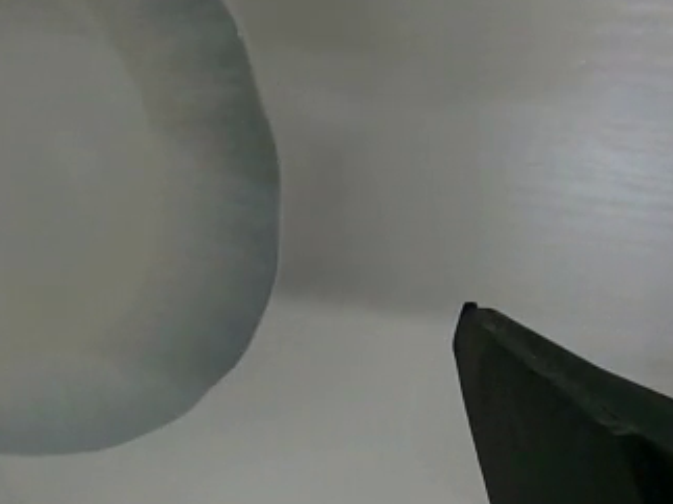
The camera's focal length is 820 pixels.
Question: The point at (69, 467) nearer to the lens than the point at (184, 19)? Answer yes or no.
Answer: no

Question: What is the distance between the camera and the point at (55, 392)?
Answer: 23.9 centimetres

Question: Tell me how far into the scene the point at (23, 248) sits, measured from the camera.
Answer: 21.7 centimetres

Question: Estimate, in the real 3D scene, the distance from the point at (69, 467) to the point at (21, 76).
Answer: 14.0 centimetres

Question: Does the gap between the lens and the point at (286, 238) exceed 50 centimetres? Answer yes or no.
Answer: no

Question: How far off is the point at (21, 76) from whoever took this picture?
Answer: 19.2 centimetres

